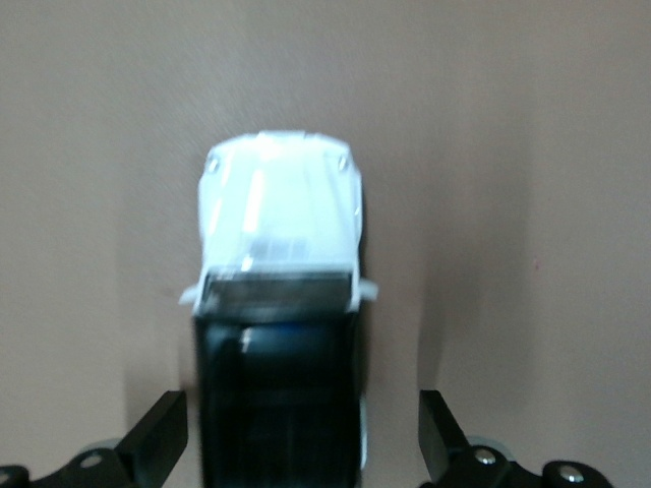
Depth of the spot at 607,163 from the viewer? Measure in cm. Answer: Depth: 14.9 centimeters.
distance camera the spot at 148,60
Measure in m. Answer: 0.139 meters.
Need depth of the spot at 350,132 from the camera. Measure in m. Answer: I'd estimate 0.144 meters.
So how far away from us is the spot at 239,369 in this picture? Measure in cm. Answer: Estimated at 12.1 centimeters.
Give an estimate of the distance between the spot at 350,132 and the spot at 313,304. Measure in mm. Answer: 65 millimeters or so.
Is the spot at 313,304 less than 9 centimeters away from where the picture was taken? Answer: No.
